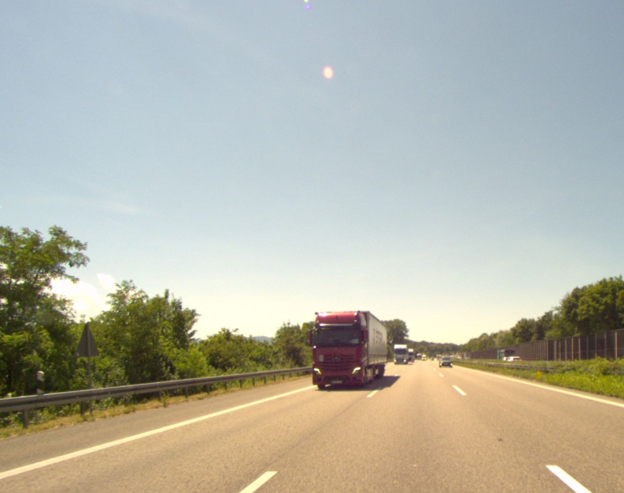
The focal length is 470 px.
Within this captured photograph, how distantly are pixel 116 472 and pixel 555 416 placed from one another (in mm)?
9574

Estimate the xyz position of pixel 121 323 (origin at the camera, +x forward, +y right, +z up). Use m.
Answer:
(22.38, -7.89, -3.55)

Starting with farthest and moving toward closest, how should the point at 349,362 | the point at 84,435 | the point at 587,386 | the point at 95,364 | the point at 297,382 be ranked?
1. the point at 297,382
2. the point at 349,362
3. the point at 95,364
4. the point at 587,386
5. the point at 84,435

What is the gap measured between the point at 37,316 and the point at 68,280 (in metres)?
3.68

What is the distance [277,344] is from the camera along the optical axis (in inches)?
2028

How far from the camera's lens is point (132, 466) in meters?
7.74

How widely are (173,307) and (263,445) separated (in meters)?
19.1

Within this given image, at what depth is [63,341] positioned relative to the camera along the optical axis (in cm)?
1905

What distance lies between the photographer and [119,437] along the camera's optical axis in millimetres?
11059

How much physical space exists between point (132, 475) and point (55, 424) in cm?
862

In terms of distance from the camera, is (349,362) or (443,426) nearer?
(443,426)

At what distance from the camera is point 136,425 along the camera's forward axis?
1293cm

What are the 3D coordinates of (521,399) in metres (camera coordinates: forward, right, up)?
(14.60, 7.29, -5.17)

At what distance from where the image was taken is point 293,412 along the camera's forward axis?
45.9 ft

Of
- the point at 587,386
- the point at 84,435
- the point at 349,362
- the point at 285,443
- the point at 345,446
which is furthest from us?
the point at 349,362

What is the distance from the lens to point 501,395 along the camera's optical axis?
16555 mm

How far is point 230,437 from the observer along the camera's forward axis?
10.0 metres

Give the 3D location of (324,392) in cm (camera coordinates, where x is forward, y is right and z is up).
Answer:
(2130, 64, -672)

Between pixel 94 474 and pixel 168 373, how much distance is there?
15782 mm

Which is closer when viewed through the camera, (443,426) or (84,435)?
(443,426)

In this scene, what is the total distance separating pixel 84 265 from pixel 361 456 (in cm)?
1663

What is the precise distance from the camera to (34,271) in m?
20.1

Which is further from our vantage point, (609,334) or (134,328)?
(609,334)
